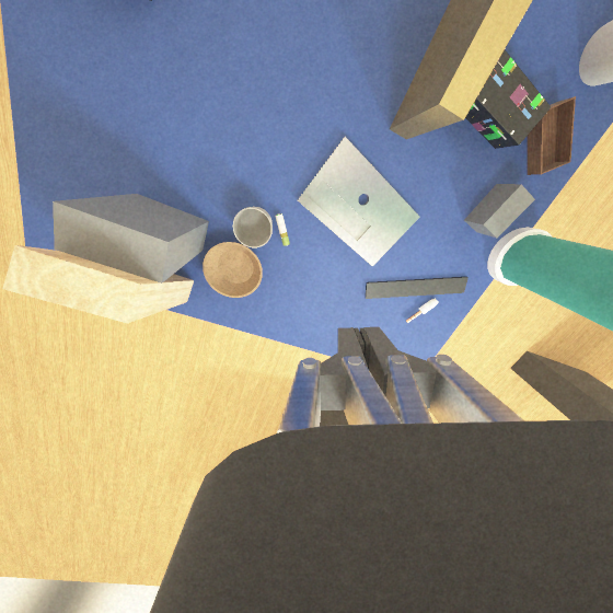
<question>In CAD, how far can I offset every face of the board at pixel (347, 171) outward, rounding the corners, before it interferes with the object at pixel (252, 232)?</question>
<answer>4.3cm.</answer>
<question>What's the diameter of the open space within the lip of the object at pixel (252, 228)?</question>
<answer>4.8cm.</answer>
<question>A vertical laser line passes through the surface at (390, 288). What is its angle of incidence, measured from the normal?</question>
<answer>1°.</answer>
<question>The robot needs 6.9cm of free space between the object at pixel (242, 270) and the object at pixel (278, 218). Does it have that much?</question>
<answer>No.</answer>
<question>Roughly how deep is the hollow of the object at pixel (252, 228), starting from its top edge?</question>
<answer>3.6cm.</answer>
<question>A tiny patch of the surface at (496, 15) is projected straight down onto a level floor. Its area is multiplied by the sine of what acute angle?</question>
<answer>90°.</answer>
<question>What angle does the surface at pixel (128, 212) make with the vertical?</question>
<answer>0°.</answer>
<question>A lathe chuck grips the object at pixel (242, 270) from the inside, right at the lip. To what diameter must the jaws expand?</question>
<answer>7.9cm.</answer>
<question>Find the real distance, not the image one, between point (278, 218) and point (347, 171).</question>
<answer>11.0cm.</answer>
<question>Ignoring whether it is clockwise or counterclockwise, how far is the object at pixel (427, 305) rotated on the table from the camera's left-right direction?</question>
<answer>42°.</answer>
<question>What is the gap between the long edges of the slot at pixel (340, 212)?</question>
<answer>2.8cm.</answer>
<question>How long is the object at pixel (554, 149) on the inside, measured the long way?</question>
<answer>7.0cm.</answer>
